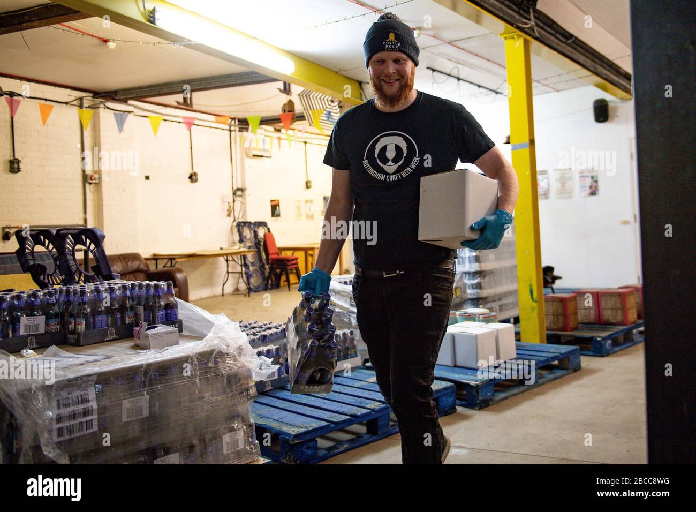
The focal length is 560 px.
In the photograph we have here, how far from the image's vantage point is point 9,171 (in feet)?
26.3

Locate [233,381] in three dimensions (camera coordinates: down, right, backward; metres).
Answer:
(0.64, -0.59, -2.88)

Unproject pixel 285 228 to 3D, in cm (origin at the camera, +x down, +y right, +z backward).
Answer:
(-65, -151, -1358)

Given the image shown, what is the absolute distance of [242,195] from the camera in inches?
483

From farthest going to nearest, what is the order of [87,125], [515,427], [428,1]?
[87,125] → [428,1] → [515,427]

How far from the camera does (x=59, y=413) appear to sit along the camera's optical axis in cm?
227

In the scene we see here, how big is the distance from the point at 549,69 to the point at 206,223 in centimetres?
690

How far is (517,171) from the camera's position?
583 centimetres

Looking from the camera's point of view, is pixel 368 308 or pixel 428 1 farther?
pixel 428 1

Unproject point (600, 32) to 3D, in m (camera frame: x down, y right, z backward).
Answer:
(-2.96, 3.36, -7.50)

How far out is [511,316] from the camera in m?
6.55

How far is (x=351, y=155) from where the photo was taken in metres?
2.26

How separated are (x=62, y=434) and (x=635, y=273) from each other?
9.37 meters

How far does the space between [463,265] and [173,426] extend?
4.03 m

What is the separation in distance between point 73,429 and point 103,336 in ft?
2.44

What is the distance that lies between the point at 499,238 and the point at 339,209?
27.2 inches

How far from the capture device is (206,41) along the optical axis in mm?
5816

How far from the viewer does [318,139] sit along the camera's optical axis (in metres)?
14.5

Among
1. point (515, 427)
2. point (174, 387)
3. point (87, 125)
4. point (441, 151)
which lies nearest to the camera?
point (441, 151)

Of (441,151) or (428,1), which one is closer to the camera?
(441,151)

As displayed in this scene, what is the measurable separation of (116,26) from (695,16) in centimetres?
650
